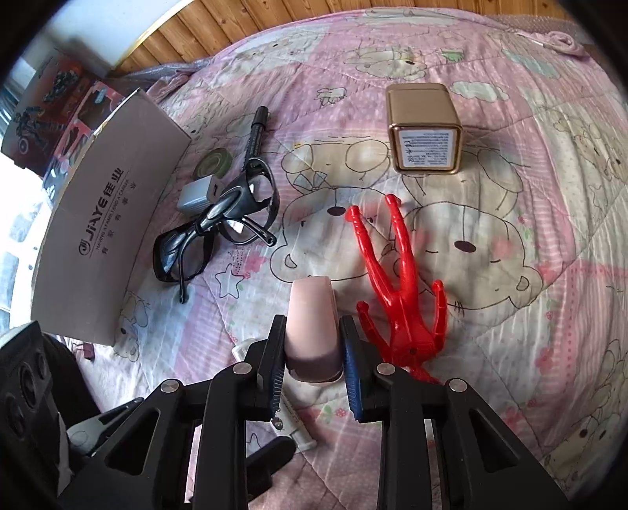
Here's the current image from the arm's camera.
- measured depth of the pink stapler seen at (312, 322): 10.4 centimeters
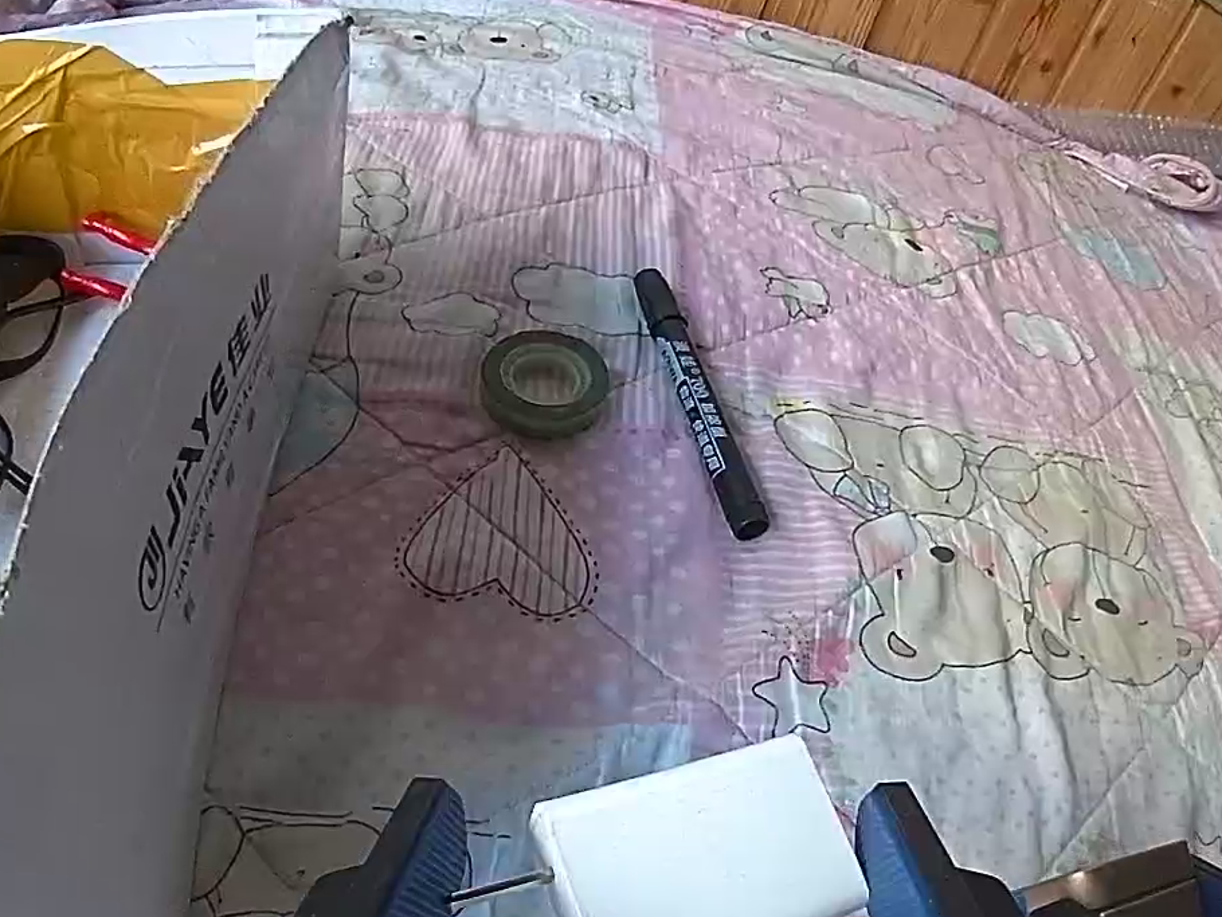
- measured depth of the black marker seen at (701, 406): 30.1 centimeters
